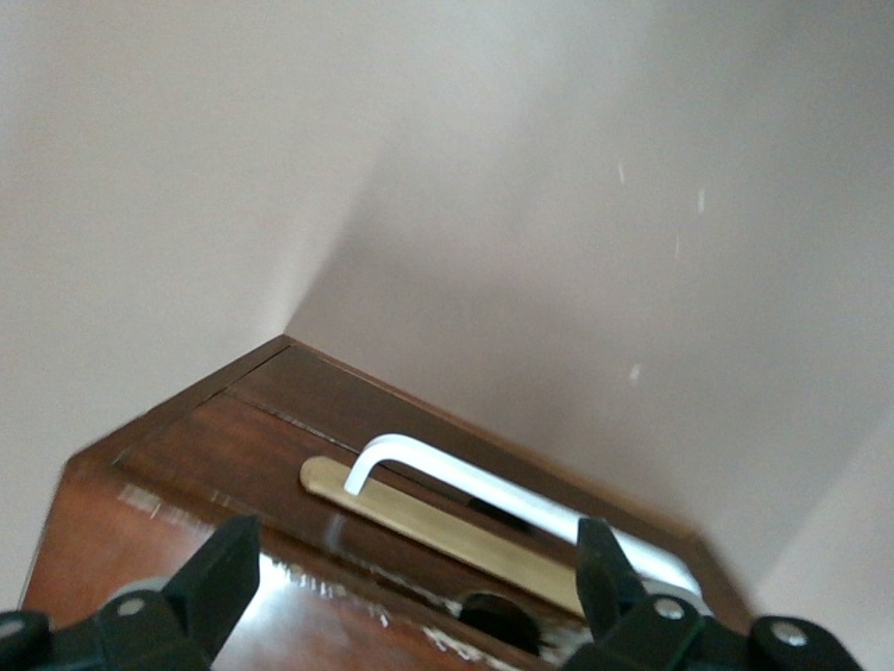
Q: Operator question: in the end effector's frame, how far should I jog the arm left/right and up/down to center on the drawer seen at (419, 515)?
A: 0.4 cm left and 2.4 cm down.
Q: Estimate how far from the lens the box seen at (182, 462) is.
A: 21.0 cm.
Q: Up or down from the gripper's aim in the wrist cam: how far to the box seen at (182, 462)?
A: 1.1 cm up.
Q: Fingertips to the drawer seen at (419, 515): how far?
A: 8.5 cm.
